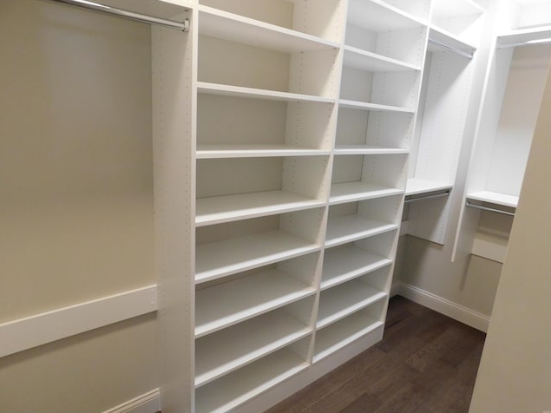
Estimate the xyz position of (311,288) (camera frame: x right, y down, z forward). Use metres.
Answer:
(0.21, 0.49, 2.03)

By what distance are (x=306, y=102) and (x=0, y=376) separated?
1930 millimetres

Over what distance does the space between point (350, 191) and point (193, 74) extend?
1.36 metres

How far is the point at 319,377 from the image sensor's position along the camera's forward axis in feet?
7.44

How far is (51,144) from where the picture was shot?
4.48 ft

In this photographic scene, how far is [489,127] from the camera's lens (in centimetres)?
276

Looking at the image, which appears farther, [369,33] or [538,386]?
[369,33]

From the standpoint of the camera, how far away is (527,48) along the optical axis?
262 cm

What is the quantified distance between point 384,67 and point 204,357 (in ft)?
6.81

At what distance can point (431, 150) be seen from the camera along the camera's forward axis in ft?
9.88

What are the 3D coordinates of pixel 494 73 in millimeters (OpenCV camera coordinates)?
(1646, -1002, 2557)

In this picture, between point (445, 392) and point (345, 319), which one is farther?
point (345, 319)

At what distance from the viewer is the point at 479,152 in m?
2.75

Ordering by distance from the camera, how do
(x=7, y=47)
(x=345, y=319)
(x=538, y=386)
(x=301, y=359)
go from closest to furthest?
(x=538, y=386) < (x=7, y=47) < (x=301, y=359) < (x=345, y=319)

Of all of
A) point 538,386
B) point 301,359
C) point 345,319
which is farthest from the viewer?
point 345,319

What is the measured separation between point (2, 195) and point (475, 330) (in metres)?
3.42

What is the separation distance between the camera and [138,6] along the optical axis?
1259 mm

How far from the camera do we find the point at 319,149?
6.22 ft

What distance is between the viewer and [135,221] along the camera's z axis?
1.66 metres

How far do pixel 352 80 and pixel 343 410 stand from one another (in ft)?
7.01

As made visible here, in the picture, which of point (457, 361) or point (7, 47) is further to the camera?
point (457, 361)

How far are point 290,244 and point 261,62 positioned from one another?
1038 mm

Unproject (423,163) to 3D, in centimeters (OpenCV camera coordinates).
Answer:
(135, -39, 308)
